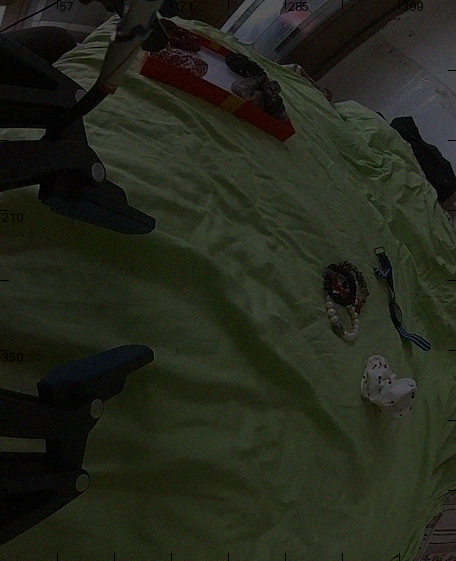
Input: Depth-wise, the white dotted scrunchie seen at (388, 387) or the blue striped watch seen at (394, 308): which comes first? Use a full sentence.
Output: Of the blue striped watch seen at (394, 308) and the white dotted scrunchie seen at (388, 387), the one nearer the lens is the white dotted scrunchie.
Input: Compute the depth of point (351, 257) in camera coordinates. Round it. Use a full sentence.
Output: The estimated depth of point (351, 257) from the camera is 36cm.
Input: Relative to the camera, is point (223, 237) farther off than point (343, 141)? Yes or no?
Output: no
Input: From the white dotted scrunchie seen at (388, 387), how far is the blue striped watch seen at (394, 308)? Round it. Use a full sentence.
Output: The estimated distance from the blue striped watch seen at (394, 308) to the white dotted scrunchie seen at (388, 387) is 25cm.
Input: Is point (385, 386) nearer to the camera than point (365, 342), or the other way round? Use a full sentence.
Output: Between point (365, 342) and point (385, 386), the one that comes first in depth is point (385, 386).
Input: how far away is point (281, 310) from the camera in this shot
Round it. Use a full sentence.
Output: The depth of point (281, 310) is 23cm.
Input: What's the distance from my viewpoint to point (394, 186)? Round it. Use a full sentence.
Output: Measured from the camera, point (394, 186) is 54cm away.
